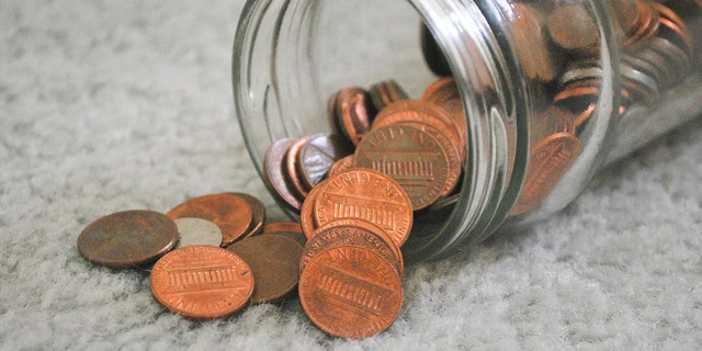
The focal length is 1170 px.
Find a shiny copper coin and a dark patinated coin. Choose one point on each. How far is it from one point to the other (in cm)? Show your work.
Shiny copper coin: at (351, 292), depth ≈ 20.9 cm
Dark patinated coin: at (127, 238), depth ≈ 22.8 cm
Difference in the image plane ≈ 4.4 cm
Depth difference = 22.8 − 20.9 = 1.9 cm
Distance = √(difference in the image plane² + depth difference²) = √(4.4² + 1.9²) = 4.8 cm
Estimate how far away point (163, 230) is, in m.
0.23
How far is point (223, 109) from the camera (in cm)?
29.9
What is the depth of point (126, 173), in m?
0.27
